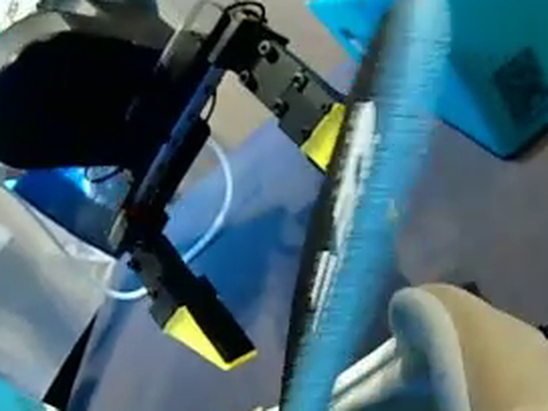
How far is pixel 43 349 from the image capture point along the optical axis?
0.724 m

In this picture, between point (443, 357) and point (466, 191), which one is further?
point (466, 191)

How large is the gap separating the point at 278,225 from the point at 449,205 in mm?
215

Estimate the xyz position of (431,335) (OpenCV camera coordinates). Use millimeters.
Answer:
(32, 25, 79)

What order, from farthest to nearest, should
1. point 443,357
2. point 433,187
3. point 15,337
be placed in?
point 15,337
point 433,187
point 443,357

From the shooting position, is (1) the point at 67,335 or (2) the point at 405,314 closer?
(2) the point at 405,314

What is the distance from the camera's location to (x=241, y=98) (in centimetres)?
189.9

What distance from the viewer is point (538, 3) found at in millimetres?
221

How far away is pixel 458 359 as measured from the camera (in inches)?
2.90

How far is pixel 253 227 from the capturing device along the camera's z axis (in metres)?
0.505

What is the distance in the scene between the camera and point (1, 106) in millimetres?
144

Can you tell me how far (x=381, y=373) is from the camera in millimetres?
116

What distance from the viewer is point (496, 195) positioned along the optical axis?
0.258 meters

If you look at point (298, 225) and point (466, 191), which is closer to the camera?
point (466, 191)

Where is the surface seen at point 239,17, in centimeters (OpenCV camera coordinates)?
(-1.4, -8.5, 17.8)

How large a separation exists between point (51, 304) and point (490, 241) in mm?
799

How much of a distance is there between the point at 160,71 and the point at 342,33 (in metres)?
0.366

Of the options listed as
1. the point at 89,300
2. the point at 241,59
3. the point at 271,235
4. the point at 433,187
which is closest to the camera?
the point at 241,59

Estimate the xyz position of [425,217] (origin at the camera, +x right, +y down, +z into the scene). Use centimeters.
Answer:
(11.0, 0.6, 29.6)

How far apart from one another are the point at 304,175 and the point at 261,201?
0.071 meters

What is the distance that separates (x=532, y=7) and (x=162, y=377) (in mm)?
461

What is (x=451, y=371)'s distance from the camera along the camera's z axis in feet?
0.240
